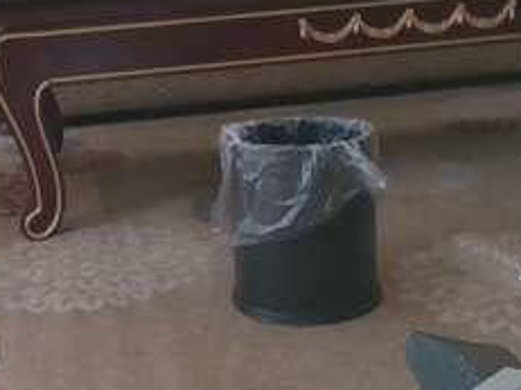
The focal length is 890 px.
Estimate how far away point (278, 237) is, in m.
1.234
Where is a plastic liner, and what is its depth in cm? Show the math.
Pixel: (292, 167)
Endpoints: (222, 186), (376, 167)
Size in pixels = sqrt((376 - 222)^2 + (186 - 167)^2) = 155 px
Actual size: about 21.4 cm
Depth = focal length * actual size / size in pixels = 890 * 21.4 / 155 = 122.9 cm
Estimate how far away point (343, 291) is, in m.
1.250
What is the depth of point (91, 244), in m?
1.687
